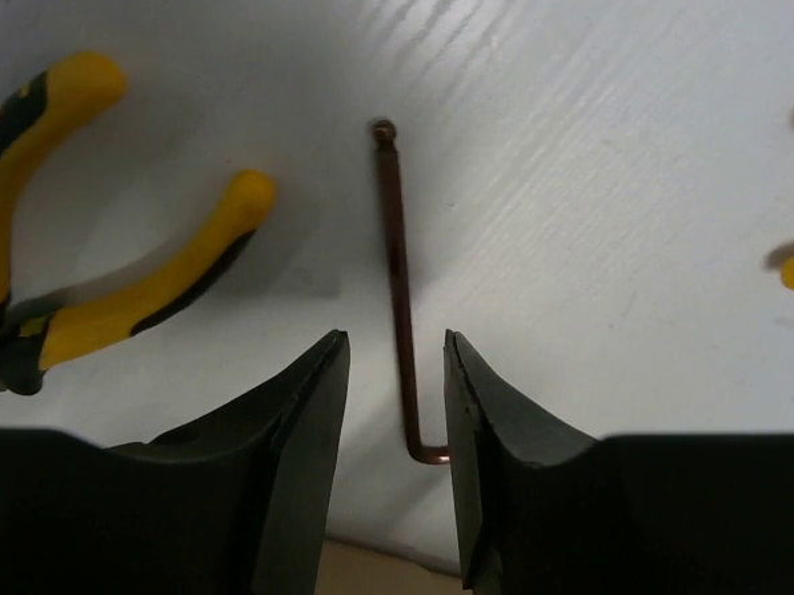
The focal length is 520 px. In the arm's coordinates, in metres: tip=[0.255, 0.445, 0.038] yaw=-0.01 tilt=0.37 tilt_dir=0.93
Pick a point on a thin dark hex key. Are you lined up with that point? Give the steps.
Thin dark hex key: pixel (424, 454)
Going straight down, the gripper lands at: (384, 302)
Gap right in the picture ≈ 0.014 m
Gap up in the picture ≈ -0.079 m
Picture right, in the arm's axes = (cos(yaw), sin(yaw)) = (cos(-0.01), sin(-0.01)) = (1.000, -0.010)
Picture up, in the arm's axes = (-sin(yaw), cos(yaw)) = (0.010, 1.000)
Move = gap right * picture right + gap up * picture up = 0.014 * (1.000, -0.010) + (-0.079) * (0.010, 1.000) = (0.013, -0.079) m
Target = tip + move = (0.255, 0.445) + (0.013, -0.079) = (0.268, 0.366) m
Distance to move = sqrt(0.013^2 + (-0.079)^2) = 0.080 m
Lined up (within 0.02 m)? 0.080 >= 0.02, so no
